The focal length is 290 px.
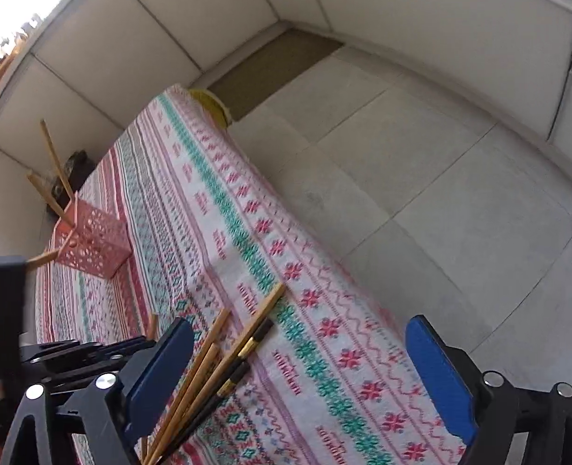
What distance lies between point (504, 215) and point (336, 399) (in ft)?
1.60

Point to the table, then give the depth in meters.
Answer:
[352, 402], 0.171 meters

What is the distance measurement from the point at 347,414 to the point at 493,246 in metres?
0.44

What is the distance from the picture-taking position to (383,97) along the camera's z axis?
678mm

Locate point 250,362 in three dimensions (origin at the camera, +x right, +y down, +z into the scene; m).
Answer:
(-0.031, 0.108, 0.222)

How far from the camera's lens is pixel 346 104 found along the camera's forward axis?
723mm

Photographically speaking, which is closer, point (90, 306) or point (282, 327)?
point (282, 327)

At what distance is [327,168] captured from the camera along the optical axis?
0.66 meters

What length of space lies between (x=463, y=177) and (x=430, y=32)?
0.33 meters

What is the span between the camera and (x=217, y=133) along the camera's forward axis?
42.2 centimetres

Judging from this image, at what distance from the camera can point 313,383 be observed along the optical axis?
19.1cm

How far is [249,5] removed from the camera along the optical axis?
0.90 m

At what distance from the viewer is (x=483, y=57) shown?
0.37 m

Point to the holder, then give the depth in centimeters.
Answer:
(93,241), 31.5 centimeters

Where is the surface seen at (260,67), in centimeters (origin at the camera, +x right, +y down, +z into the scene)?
(-10.8, -65.6, 100.7)

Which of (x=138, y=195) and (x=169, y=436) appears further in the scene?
(x=138, y=195)

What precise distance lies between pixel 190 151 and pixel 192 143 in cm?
1.4

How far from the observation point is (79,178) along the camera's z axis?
832 millimetres

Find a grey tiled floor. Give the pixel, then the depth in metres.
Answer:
(469,196), 0.485 metres

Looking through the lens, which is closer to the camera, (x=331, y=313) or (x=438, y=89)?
(x=331, y=313)
